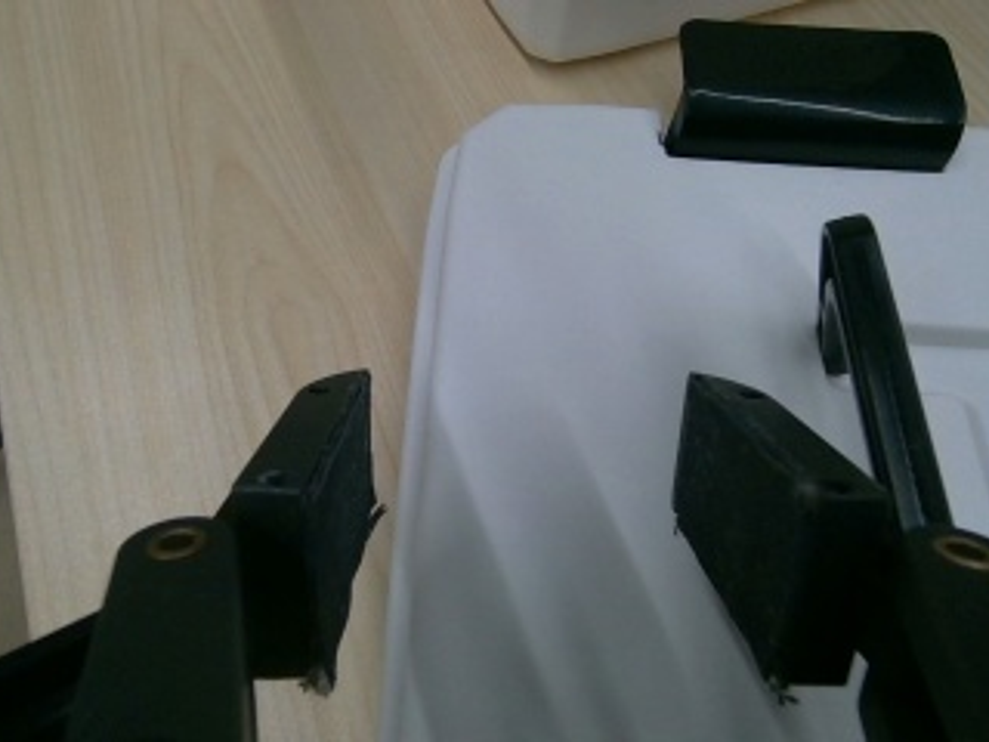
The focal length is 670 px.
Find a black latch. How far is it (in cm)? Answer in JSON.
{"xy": [814, 94], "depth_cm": 15.7}
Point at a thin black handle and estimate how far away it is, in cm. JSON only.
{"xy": [870, 353], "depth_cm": 10.0}
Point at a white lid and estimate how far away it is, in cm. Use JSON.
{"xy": [672, 310], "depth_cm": 14.5}
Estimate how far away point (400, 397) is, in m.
0.17
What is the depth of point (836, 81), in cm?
15.8
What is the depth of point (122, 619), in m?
0.06
